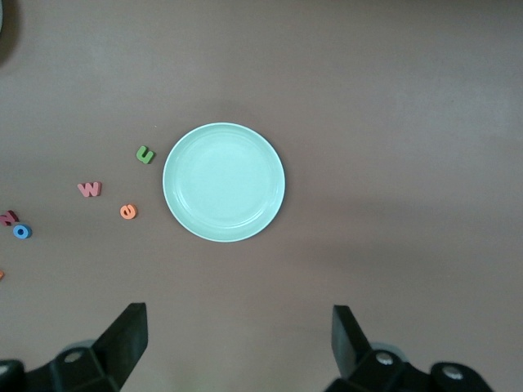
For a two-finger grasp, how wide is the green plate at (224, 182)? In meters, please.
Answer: Something like 0.199 meters.
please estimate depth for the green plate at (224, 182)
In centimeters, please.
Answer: The depth is 53.5 centimeters.
